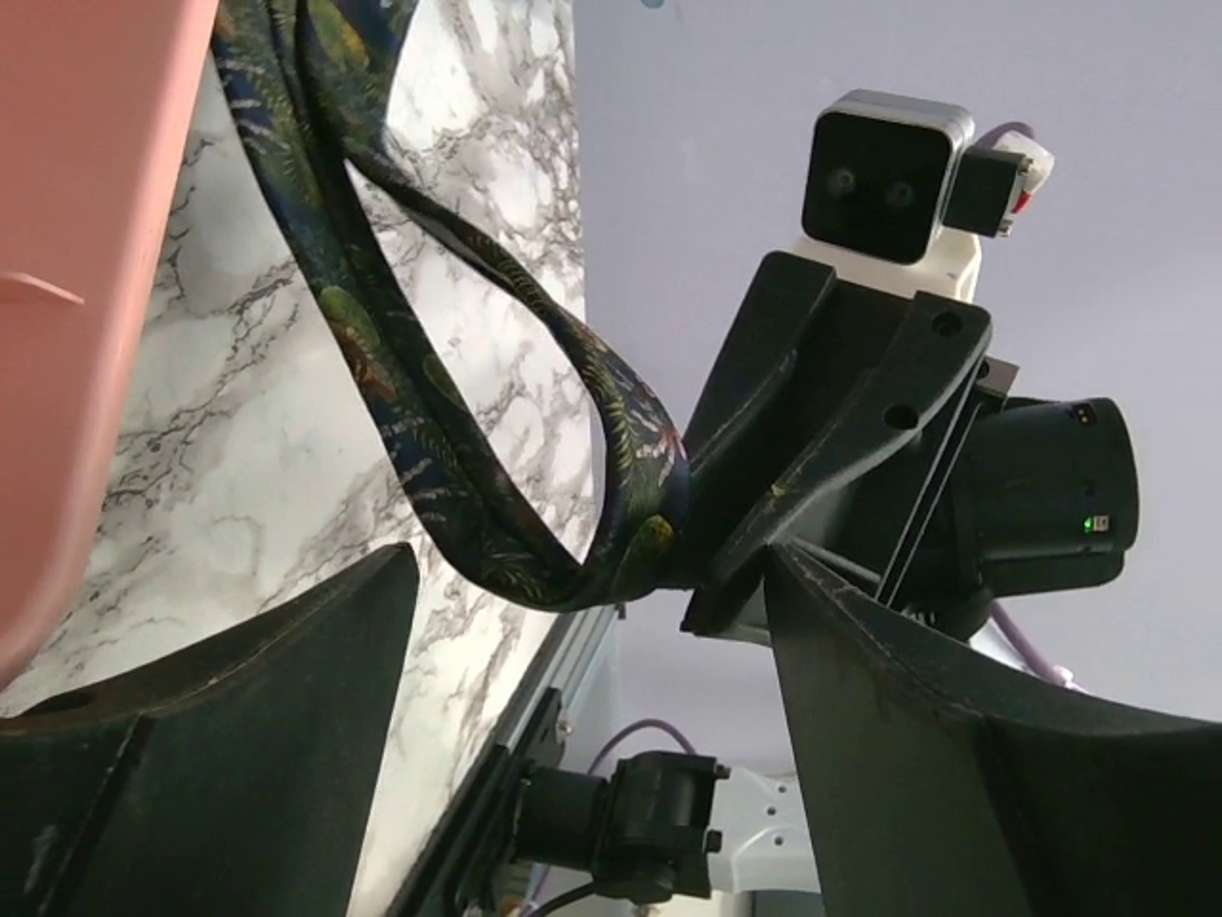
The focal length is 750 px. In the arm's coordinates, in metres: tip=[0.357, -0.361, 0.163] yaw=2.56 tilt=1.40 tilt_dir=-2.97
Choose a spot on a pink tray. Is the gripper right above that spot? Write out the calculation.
Pink tray: at (100, 77)
Spot straight below the gripper: (584, 562)
Offset right in the image ≈ -0.039 m
Offset up in the image ≈ 0.085 m
Image right, in the arm's axes = (cos(yaw), sin(yaw)) = (cos(2.56), sin(2.56)) = (-0.836, 0.549)
Image up, in the arm's axes = (-sin(yaw), cos(yaw)) = (-0.549, -0.836)
Move = offset right * image right + offset up * image up = -0.039 * (-0.836, 0.549) + 0.085 * (-0.549, -0.836) = (-0.014, -0.092) m
Goal = tip + move = (0.357, -0.361) + (-0.014, -0.092) = (0.343, -0.453) m
Distance to move = sqrt((-0.014)^2 + (-0.092)^2) = 0.093 m
Lined up (within 0.02 m)? 0.093 >= 0.02, so no
